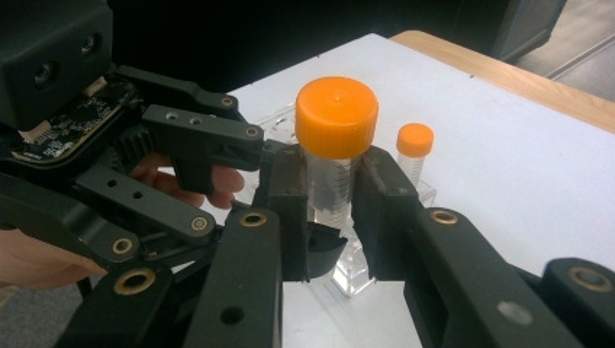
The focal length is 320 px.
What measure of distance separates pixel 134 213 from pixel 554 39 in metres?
2.50

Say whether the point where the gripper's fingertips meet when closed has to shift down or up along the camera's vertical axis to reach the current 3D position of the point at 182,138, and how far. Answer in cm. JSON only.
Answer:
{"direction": "up", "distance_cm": 2.2}

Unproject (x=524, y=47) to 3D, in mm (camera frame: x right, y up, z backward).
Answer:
(1105, 645, -1591)

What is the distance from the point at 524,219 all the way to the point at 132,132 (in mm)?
311

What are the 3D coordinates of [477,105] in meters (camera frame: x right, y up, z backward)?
(0.216, 0.087, -0.397)

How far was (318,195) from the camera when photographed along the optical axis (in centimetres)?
9.0

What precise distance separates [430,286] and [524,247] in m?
0.25

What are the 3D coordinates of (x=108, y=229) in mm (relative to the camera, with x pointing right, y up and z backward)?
(-63, -18, -100)

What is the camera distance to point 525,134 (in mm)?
355

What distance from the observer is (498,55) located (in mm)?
1424

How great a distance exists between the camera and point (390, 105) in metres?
0.41

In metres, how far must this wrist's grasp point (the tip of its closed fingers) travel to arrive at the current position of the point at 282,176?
0.04

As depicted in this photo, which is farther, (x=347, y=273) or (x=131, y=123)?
(x=347, y=273)

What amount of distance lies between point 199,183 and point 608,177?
375mm

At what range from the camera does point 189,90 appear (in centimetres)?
14.5

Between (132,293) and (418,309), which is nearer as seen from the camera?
(132,293)

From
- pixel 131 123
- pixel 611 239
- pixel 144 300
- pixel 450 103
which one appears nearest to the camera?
pixel 144 300

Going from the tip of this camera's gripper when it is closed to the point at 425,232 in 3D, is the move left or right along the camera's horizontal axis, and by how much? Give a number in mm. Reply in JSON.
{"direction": "right", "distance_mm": 17}

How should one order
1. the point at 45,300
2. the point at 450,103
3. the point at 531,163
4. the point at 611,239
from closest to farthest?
1. the point at 611,239
2. the point at 531,163
3. the point at 450,103
4. the point at 45,300

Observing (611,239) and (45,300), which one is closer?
(611,239)

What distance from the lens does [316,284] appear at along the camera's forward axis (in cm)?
25.4

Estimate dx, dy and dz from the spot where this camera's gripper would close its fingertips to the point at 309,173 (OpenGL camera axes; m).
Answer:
(-0.008, 0.007, 0.028)

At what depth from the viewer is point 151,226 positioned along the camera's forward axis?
0.351 ft

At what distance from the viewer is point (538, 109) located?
382 mm

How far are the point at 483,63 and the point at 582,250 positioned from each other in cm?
34.8

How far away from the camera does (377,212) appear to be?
0.07 metres

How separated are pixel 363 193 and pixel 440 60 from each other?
0.51 meters
